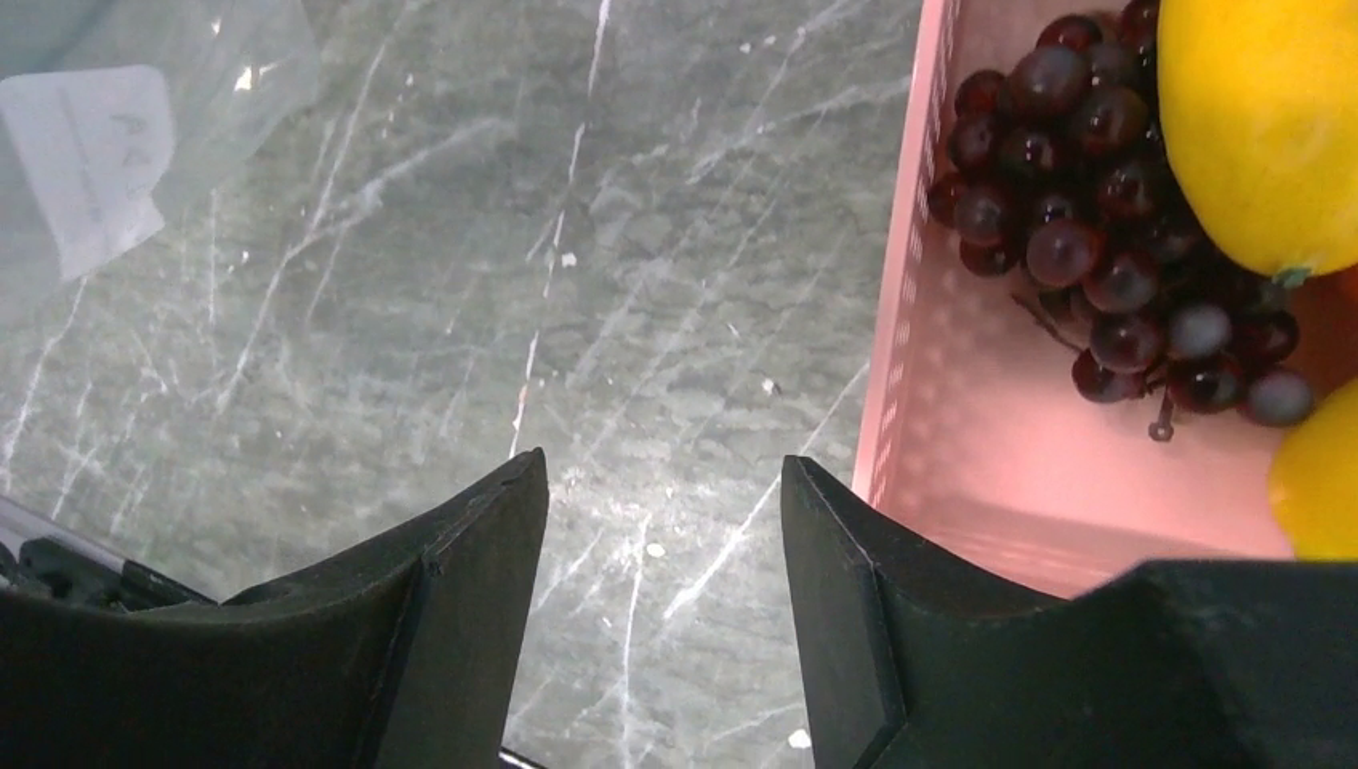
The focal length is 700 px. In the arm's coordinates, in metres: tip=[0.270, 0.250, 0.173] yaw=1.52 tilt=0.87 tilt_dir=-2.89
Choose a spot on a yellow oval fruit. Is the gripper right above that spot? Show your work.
Yellow oval fruit: pixel (1256, 64)
Spot straight below the gripper: (806, 405)
Gap right in the image ≈ 0.126 m
Gap up in the image ≈ 0.094 m
Image right, in the arm's axes = (cos(yaw), sin(yaw)) = (cos(1.52), sin(1.52)) = (0.051, 0.999)
Image up, in the arm's axes = (-sin(yaw), cos(yaw)) = (-0.999, 0.051)
Move = gap right * image right + gap up * image up = 0.126 * (0.051, 0.999) + 0.094 * (-0.999, 0.051) = (-0.087, 0.131) m
New position = tip + move = (0.270, 0.250) + (-0.087, 0.131) = (0.183, 0.381) m
Distance to move = sqrt((-0.087)^2 + 0.131^2) = 0.157 m
Lined up (within 0.02 m)? 0.157 >= 0.02, so no
